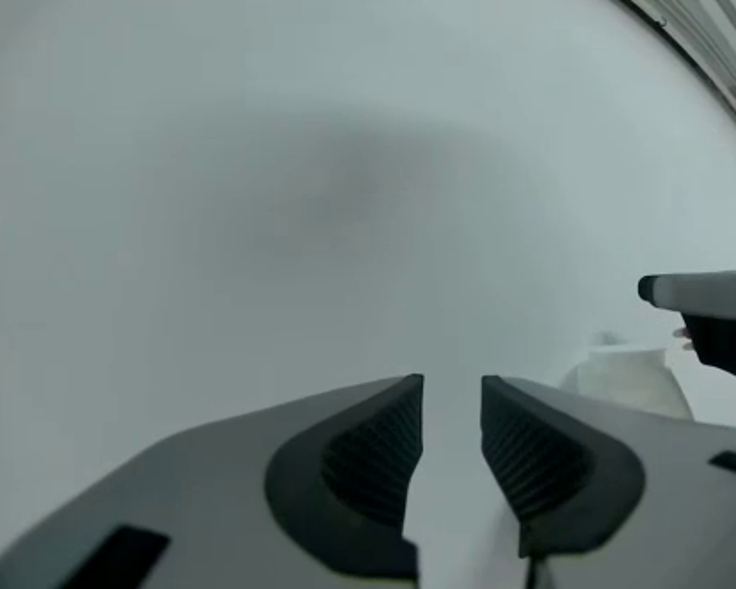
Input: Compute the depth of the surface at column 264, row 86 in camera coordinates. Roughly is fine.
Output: It's about 183 mm away.
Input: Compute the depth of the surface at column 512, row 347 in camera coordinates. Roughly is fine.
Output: It's about 181 mm away.
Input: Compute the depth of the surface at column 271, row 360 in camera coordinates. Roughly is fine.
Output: It's about 168 mm away.
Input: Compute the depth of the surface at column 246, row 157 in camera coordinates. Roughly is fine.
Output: It's about 177 mm away.
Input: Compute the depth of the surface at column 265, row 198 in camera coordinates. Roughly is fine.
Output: It's about 176 mm away.
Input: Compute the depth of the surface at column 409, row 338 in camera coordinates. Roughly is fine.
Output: It's about 177 mm away.
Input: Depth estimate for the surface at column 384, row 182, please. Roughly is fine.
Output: About 185 mm.
